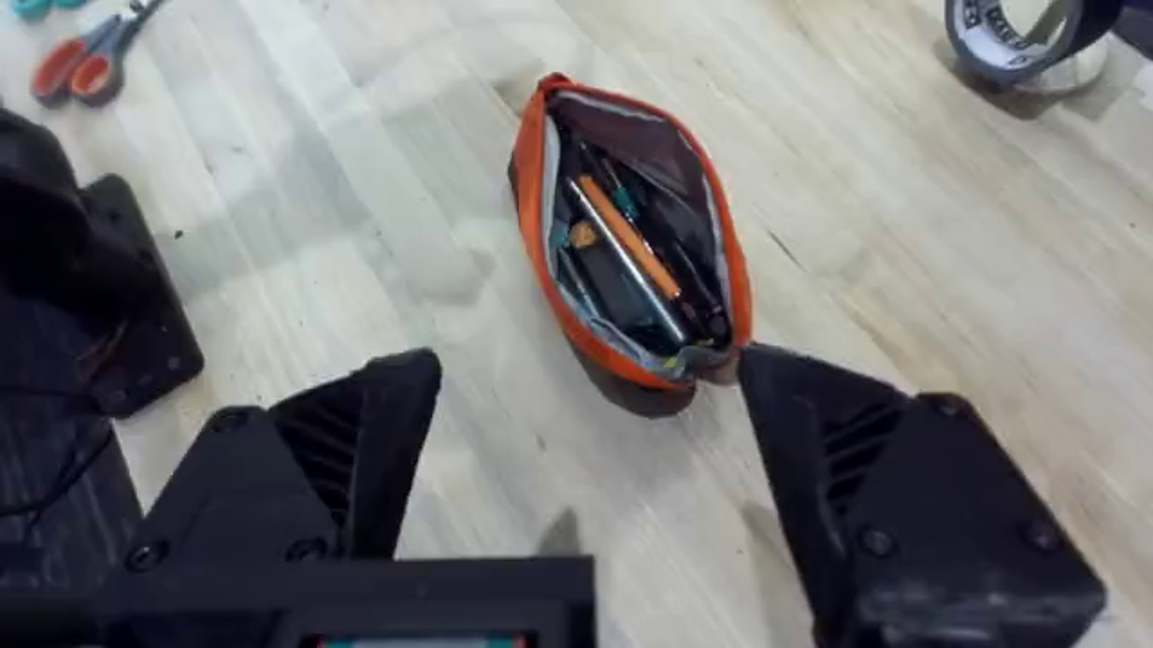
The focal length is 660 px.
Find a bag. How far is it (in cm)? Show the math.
Location: (606, 146)
Edges: (583, 85), (676, 388)
Apparent span = sqrt((676 - 583)^2 + (388 - 85)^2) = 317 px
Actual span ≈ 19.2 cm
Distance = focal length * actual span / apparent span = 660 * 19.2 / 317 = 40.0 cm
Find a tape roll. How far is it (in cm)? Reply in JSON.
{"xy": [1006, 56], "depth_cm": 46.6}
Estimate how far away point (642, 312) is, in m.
0.407
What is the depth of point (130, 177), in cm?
53.4
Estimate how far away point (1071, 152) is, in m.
0.461
